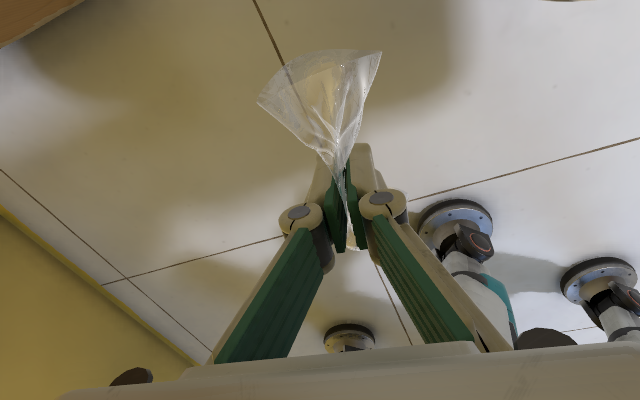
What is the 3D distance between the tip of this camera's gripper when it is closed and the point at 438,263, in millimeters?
81

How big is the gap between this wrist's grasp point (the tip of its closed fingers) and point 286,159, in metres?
0.257

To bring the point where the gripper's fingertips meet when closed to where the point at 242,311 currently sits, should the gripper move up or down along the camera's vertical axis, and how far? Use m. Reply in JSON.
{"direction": "down", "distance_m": 0.040}

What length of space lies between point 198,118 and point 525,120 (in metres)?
0.362

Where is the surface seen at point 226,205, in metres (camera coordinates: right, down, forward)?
(-0.127, 0.007, 0.469)

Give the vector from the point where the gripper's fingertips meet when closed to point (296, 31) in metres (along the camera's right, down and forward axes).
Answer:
(-0.036, -0.151, 0.157)

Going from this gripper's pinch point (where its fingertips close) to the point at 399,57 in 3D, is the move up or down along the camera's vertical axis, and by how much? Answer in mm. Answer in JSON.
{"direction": "up", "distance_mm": 131}

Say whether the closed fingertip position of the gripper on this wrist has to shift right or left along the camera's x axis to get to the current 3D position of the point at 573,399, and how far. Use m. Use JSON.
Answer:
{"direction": "right", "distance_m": 0.016}

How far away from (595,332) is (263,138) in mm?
687

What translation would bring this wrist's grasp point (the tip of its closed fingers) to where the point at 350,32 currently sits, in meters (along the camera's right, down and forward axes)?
(0.016, -0.149, 0.156)

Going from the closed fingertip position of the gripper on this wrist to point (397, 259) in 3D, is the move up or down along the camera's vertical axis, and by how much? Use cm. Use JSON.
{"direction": "down", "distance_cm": 2.7}

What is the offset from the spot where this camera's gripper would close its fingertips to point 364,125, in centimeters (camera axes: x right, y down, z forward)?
(3.7, -7.4, 21.6)

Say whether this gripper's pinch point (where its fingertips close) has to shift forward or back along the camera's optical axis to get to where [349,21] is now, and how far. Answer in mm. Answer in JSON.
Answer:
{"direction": "forward", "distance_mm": 150}

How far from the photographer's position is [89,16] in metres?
0.327

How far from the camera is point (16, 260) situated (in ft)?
1.625

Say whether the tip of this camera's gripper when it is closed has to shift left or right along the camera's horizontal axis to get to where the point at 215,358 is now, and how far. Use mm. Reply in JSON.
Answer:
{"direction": "left", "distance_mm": 38}

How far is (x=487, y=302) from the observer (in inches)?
12.21

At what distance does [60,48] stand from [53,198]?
0.222 metres

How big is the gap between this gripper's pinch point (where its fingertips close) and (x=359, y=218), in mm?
43

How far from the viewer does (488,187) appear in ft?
1.427
